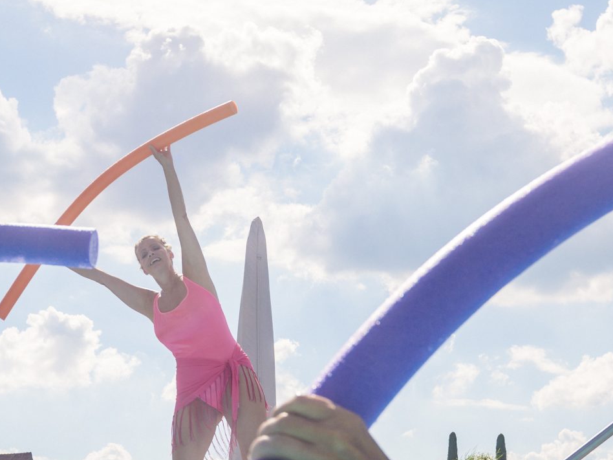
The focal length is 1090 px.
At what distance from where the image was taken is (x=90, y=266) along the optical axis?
305 cm

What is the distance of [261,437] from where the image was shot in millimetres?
1473

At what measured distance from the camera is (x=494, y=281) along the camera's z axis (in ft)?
7.06

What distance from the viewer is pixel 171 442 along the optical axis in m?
7.43

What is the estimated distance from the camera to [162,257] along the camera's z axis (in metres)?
7.41

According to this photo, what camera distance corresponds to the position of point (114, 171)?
732cm

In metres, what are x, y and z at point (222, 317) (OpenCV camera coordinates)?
(-0.59, 0.61, 7.54)

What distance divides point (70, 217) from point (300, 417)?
5921 millimetres

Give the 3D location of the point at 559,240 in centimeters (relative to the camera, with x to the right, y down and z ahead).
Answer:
(50, 3, 223)

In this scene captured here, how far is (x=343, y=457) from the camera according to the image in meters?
1.41

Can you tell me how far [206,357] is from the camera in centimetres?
746

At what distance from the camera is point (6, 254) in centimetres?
313

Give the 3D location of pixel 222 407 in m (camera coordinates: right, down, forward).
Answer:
(-0.57, 1.21, 7.37)
